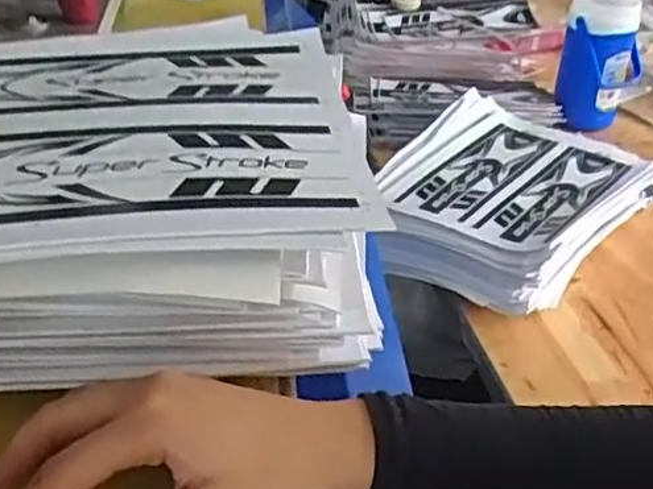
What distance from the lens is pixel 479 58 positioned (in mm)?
1330

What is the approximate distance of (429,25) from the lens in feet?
4.338

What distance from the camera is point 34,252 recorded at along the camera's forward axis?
311 millimetres

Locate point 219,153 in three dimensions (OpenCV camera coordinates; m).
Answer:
(-0.051, -0.044, 0.382)

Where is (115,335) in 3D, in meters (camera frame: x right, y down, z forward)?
(-0.096, 0.042, 0.363)

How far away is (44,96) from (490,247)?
0.525 metres

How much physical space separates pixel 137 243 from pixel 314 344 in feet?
0.334

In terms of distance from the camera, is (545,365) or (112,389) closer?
(112,389)

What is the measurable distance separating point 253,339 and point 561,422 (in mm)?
151

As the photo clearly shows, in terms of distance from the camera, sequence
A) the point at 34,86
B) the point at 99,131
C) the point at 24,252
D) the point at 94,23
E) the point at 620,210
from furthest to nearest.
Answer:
the point at 620,210 > the point at 94,23 > the point at 34,86 > the point at 99,131 > the point at 24,252

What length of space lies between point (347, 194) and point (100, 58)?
209 mm

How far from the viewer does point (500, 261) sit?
0.827 meters

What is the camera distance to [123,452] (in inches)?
11.90

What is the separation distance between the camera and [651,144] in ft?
4.093

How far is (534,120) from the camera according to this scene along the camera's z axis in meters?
1.133

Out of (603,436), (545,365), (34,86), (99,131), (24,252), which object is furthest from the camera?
(545,365)

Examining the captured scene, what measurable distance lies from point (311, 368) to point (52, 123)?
0.598ft

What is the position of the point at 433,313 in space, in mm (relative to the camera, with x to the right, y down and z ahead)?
(174, 111, 1248)

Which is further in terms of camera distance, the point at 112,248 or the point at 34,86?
the point at 34,86

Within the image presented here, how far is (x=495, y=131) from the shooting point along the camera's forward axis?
1075 mm

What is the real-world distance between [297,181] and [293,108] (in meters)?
0.080

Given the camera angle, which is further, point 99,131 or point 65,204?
point 99,131

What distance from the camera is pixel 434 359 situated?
4.333 feet
